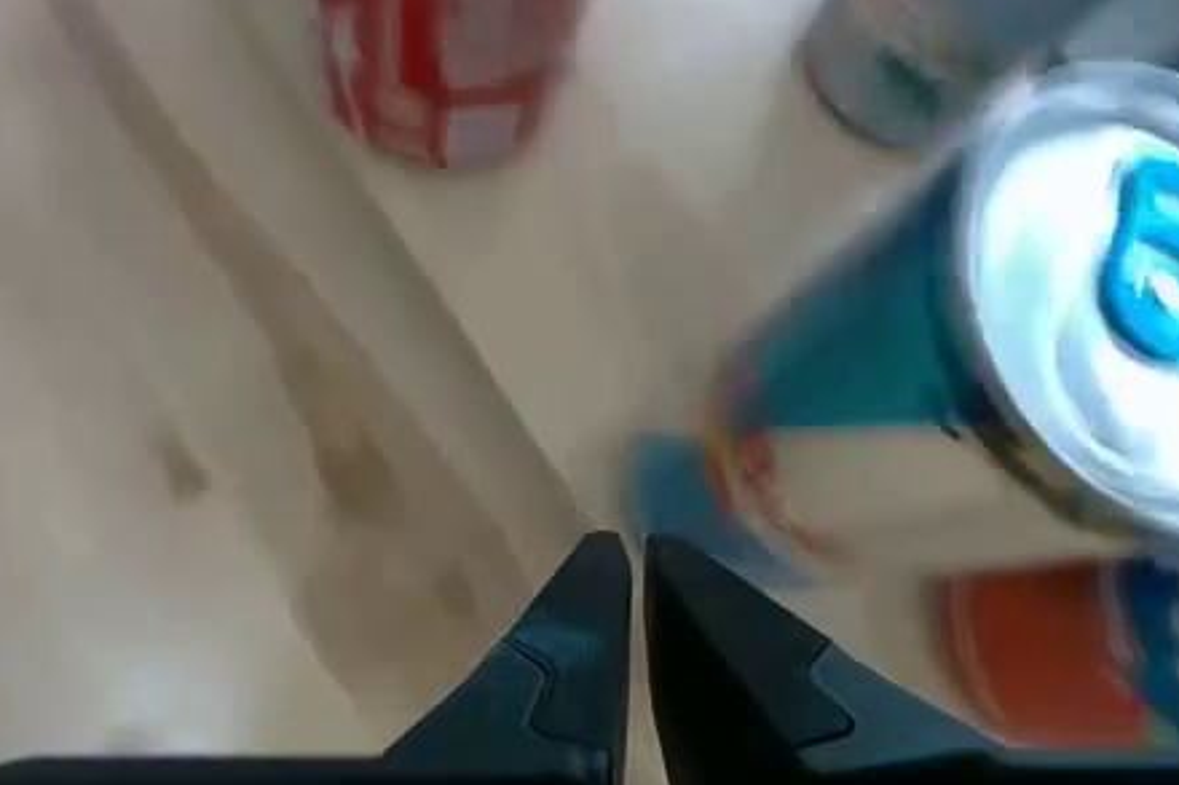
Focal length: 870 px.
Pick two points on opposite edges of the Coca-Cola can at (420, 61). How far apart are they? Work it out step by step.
True size ≈ 5.2 cm
Opposite edges: (322, 61), (561, 61)
Size in the image = 561 - 322 = 239 px
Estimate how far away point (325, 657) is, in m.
0.234
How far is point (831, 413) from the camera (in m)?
0.112
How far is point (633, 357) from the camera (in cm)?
22.2
